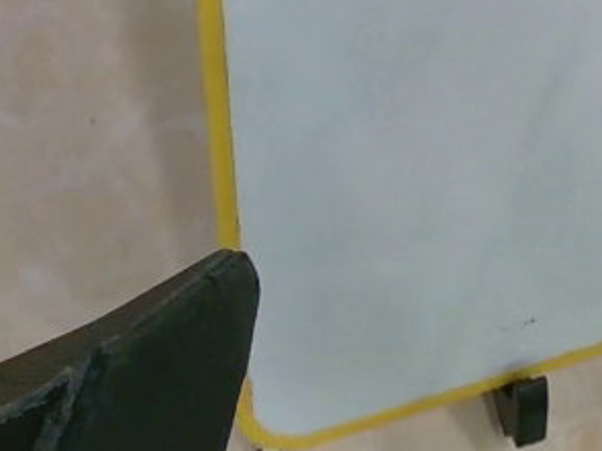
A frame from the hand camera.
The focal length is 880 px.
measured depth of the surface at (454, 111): 250 mm
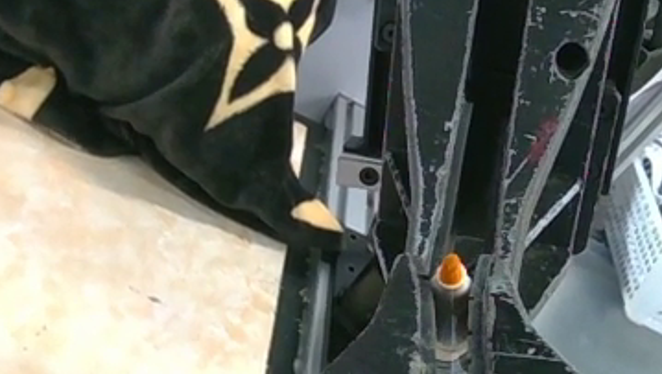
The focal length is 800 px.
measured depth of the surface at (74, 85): 601 mm
